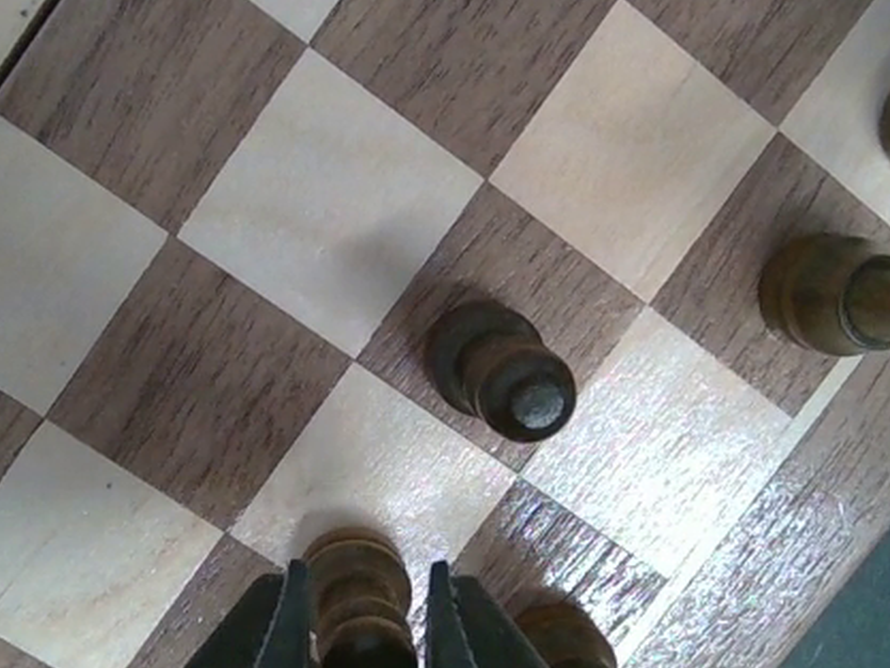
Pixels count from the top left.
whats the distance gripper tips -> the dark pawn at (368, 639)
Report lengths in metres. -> Something like 0.005 metres.
